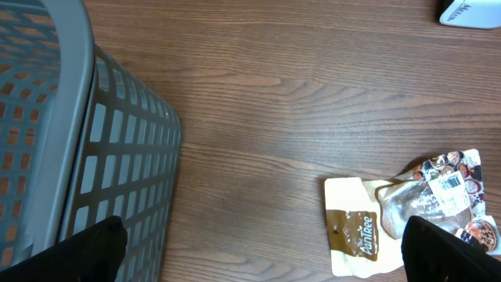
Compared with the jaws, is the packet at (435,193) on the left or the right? My answer: right.
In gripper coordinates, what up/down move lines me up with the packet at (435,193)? It's 13.5 centimeters down in the gripper's frame.
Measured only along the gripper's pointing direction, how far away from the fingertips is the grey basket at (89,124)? Something like 7.6 centimeters.
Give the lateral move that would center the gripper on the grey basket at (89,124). Approximately 10.1 centimeters left.
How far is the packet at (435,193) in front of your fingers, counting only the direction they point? Approximately 19.9 centimeters.
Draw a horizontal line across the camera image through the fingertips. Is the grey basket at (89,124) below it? No.
